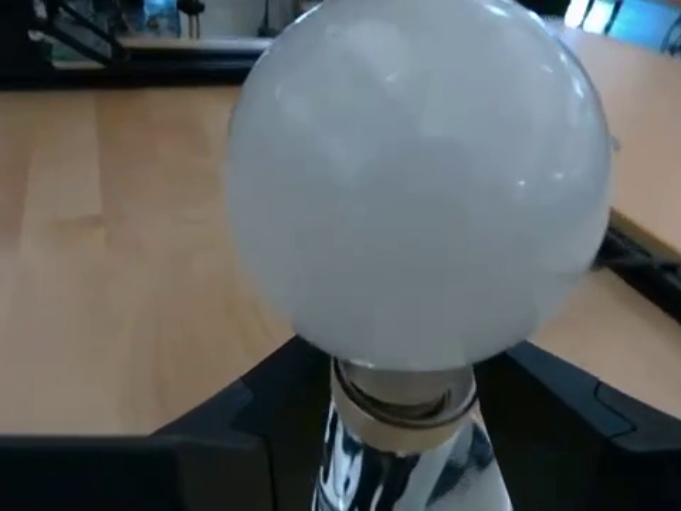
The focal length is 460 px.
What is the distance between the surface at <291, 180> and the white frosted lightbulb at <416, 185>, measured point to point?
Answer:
1.7 cm
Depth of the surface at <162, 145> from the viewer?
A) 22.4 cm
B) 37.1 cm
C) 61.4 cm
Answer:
B) 37.1 cm
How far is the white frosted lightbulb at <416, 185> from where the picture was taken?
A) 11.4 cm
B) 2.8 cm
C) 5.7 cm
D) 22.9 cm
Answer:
C) 5.7 cm
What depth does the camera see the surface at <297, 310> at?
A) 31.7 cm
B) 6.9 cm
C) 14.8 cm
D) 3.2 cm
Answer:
B) 6.9 cm
